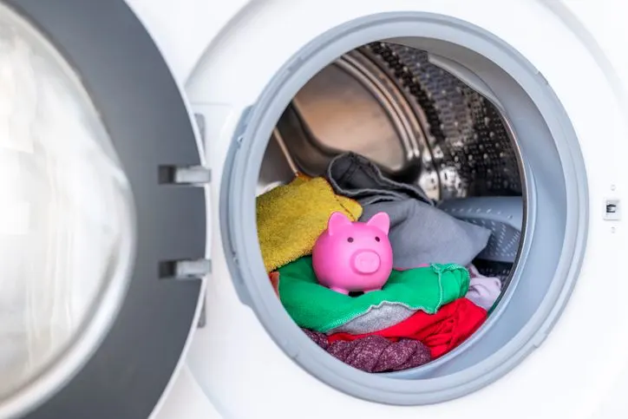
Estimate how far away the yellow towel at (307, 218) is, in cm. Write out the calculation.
Edges: (261, 255), (362, 206)
Physical span ≈ 17.9 cm
Apparent span = √((362 − 261)² + (255 − 206)²) = 112 px
Focal length ≈ 800 px
Depth = focal length × physical span / apparent span = 800 × 17.9 / 112 = 127.9 cm
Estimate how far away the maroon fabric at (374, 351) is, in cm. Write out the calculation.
Edges: (313, 341), (430, 352)
Physical span ≈ 16.1 cm
Apparent span = √((430 − 313)² + (352 − 341)²) = 118 px
Depth = focal length × physical span / apparent span = 800 × 16.1 / 118 = 109.2 cm
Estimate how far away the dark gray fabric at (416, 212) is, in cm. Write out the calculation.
Edges: (325, 174), (471, 262)
Physical span ≈ 28.7 cm
Apparent span = √((471 − 325)² + (262 − 174)²) = 170 px
Depth = focal length × physical span / apparent span = 800 × 28.7 / 170 = 135.1 cm
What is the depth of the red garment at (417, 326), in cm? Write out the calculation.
Edges: (330, 340), (471, 301)
Physical span ≈ 21.6 cm
Apparent span = √((471 − 330)² + (340 − 301)²) = 146 px
Depth = focal length × physical span / apparent span = 800 × 21.6 / 146 = 118.4 cm
